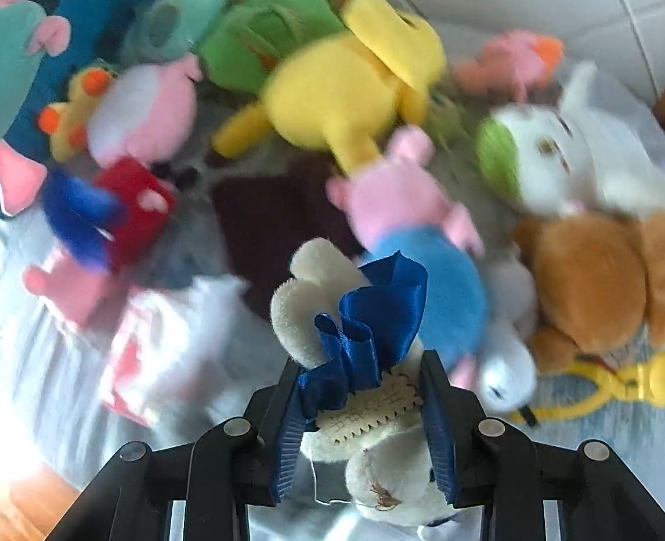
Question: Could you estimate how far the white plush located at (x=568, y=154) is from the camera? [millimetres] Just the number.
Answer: 264

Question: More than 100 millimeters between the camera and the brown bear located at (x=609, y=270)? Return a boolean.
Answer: true

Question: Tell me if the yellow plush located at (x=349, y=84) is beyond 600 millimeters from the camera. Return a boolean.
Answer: false

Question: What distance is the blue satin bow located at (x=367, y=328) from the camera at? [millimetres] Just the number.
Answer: 94

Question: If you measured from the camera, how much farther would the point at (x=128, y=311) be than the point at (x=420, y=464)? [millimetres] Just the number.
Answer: 179

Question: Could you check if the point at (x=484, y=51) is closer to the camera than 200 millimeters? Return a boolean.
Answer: false

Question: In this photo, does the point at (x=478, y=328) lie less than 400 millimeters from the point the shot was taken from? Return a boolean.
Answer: true

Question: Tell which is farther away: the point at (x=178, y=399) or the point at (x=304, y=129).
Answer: point at (x=304, y=129)

